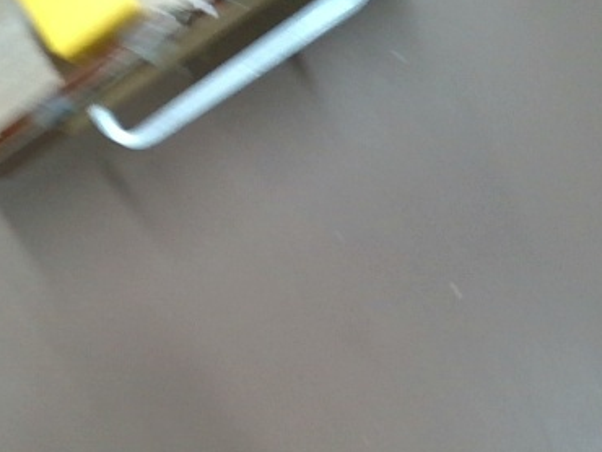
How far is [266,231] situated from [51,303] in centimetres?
19.0

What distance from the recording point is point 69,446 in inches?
20.40

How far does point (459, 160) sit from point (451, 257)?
77mm

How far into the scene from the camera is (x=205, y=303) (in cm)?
51.4

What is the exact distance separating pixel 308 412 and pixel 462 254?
18.2cm

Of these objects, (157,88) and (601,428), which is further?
(601,428)

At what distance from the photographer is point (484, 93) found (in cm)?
51.3

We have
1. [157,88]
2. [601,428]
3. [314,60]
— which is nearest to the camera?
[157,88]

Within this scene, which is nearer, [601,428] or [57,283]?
[57,283]

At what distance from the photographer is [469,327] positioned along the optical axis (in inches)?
20.80

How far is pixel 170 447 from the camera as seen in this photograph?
0.523m

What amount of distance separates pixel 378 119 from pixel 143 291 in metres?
0.233

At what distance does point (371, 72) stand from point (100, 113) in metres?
0.235

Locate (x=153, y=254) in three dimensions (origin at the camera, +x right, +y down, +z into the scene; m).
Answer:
(-0.121, 0.024, 0.509)

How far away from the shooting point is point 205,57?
46.4 cm

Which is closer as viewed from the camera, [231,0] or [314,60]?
[231,0]

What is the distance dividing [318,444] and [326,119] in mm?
271

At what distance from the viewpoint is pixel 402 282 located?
0.522m

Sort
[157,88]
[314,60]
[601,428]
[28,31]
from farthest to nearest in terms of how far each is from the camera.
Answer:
[601,428] → [314,60] → [157,88] → [28,31]

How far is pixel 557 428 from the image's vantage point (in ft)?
1.770

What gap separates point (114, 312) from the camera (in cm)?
51.1

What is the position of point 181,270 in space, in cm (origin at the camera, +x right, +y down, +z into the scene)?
(-9.9, 3.7, 51.1)

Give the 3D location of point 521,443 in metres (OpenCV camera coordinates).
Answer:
(0.186, 0.184, 0.539)
